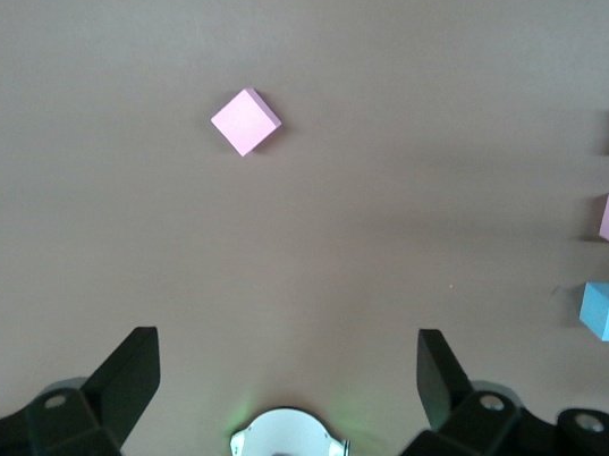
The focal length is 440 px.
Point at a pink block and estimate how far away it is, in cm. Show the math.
Pixel: (245, 120)
Edges: (230, 102), (263, 139)
Size in pixels = sqrt((263 - 230)**2 + (139 - 102)**2) = 50 px
Real size ~ 6.2 cm
Distance = focal length * real size / size in pixels = 440 * 6.2 / 50 = 54.6 cm
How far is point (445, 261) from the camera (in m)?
0.654
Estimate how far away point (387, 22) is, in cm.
57.9
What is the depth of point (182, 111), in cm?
61.8
